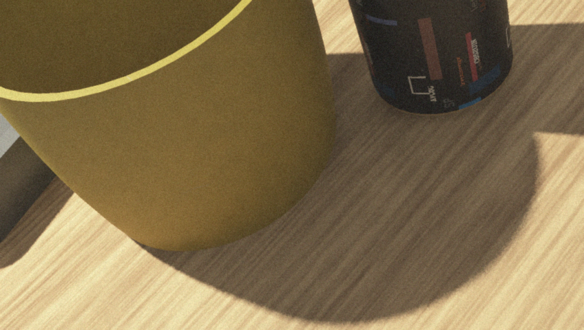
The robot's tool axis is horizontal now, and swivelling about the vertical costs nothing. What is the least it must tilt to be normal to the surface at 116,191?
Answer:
3 deg
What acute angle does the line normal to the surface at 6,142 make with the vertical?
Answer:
0 deg
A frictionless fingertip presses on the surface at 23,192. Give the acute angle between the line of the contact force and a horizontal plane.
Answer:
0 deg
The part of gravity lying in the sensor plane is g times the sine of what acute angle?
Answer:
44 deg
